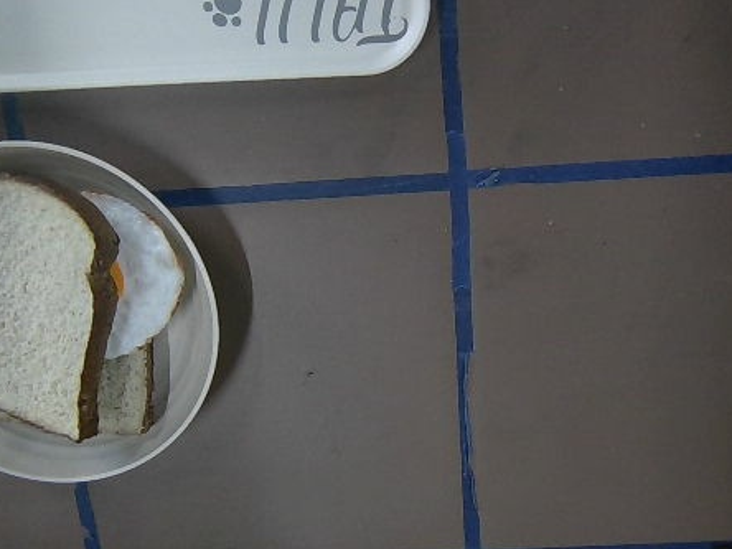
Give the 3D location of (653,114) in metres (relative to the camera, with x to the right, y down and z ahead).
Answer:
(0.155, -0.086, 0.406)

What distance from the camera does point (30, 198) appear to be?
409 mm

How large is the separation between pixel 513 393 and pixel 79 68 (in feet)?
0.998

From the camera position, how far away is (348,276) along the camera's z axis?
1.452ft

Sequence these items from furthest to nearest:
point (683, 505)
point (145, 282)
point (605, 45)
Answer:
point (683, 505) → point (145, 282) → point (605, 45)

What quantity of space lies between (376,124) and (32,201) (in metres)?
0.184

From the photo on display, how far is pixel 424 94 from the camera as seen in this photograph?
1.363 feet

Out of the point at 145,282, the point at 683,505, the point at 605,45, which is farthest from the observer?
the point at 683,505

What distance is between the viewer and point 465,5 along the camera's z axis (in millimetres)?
403

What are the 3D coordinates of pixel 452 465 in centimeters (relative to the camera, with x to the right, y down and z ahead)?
(5.3, 11.7, 46.4)

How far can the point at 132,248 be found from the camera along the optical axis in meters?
0.426

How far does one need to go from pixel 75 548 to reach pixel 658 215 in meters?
0.416

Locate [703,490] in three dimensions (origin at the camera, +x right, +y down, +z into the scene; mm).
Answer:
(205, 132, 453)

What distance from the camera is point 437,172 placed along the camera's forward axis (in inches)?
16.70

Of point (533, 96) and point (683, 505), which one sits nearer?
point (533, 96)

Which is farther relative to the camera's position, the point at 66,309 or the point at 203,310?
the point at 203,310

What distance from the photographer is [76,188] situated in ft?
1.465

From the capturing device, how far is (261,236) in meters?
0.443

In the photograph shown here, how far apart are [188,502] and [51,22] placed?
0.953ft

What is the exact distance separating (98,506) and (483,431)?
9.79 inches

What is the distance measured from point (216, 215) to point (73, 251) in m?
0.079

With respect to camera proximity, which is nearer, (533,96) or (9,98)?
(533,96)

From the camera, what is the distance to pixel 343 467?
0.471 meters
